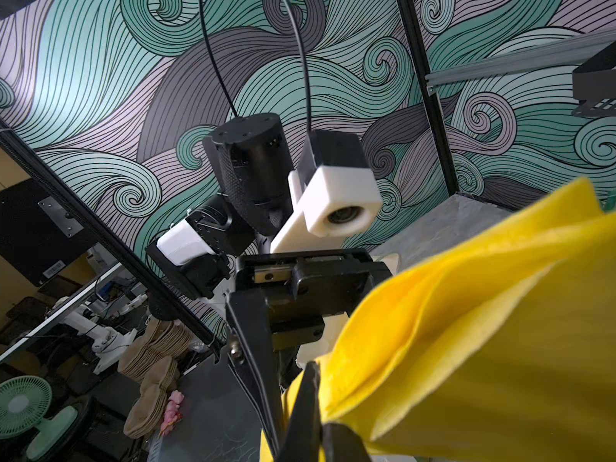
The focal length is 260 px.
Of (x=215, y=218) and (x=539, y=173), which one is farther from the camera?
(x=539, y=173)

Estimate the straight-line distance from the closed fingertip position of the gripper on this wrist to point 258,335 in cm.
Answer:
5.6

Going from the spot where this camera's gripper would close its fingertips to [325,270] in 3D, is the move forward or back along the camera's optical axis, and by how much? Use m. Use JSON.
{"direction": "forward", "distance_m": 0.081}

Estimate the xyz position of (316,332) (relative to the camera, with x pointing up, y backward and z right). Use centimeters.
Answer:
(-7.3, -20.2, 0.7)

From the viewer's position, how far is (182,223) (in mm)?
370

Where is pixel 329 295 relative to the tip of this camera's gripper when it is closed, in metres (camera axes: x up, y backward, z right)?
(0.006, -0.093, 0.012)

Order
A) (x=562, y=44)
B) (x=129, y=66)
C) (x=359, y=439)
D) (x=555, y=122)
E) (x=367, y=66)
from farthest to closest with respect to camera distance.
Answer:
(x=367, y=66), (x=129, y=66), (x=555, y=122), (x=562, y=44), (x=359, y=439)

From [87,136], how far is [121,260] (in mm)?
312

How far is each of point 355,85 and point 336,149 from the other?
76.9cm

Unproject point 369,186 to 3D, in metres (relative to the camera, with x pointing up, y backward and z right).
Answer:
(0.020, -0.127, 0.031)

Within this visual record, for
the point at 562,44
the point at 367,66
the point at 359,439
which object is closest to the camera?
the point at 359,439

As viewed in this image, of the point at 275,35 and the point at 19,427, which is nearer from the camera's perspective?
the point at 275,35

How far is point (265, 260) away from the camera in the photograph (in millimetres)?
180

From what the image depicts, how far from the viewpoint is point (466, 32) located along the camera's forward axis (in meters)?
0.625

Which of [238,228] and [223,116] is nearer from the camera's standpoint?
[238,228]

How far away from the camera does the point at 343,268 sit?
17.9 cm

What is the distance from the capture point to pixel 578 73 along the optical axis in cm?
34.7

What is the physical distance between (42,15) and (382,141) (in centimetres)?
88.1

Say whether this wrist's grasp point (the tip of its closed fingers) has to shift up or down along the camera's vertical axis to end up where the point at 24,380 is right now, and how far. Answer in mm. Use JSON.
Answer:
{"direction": "down", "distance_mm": 600}

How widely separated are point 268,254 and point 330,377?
10.8cm

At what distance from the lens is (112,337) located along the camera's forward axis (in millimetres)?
1260

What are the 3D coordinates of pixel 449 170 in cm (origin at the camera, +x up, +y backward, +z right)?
(21.0, -94.3, 52.8)

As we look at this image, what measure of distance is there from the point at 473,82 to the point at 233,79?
25.52 inches

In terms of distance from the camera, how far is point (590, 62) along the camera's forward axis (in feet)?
1.185

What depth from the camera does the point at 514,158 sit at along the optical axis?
69.2 centimetres

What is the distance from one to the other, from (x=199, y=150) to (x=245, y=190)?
60.4 cm

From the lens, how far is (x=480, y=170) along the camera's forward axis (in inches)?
32.44
